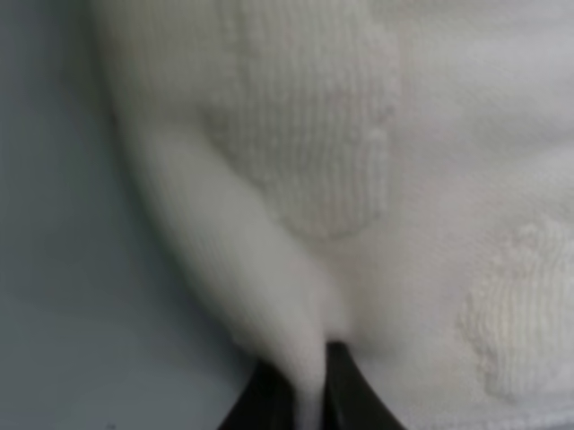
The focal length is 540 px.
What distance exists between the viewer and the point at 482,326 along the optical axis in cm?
11.1

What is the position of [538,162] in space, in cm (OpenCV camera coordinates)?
(4.8, -1.0, 10.5)

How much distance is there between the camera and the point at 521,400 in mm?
89

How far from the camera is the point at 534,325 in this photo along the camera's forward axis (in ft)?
0.367

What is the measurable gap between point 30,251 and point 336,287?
0.059 meters

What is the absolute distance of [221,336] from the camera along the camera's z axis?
4.47 inches

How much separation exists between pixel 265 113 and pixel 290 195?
0.016 metres

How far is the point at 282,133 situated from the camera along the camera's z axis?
97 millimetres

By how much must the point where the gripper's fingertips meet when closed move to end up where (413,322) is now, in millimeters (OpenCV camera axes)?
(23, -9, -10)

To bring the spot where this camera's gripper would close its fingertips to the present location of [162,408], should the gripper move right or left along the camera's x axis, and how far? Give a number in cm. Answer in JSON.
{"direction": "left", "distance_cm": 2.8}

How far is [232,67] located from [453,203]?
1.90 inches

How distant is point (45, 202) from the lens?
0.335 ft

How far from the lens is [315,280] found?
0.106 metres

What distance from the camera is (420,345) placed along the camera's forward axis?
11.3cm

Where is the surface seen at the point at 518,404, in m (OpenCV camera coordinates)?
(0.037, 0.030, 0.088)

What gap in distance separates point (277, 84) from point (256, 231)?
2.7 cm

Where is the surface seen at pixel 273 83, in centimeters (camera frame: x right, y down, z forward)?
(-0.3, -2.3, 9.3)

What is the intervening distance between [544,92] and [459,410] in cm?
6.2

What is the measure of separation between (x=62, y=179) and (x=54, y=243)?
0.013 metres

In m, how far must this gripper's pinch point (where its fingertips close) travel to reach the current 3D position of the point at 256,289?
0.027

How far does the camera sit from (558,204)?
0.356ft
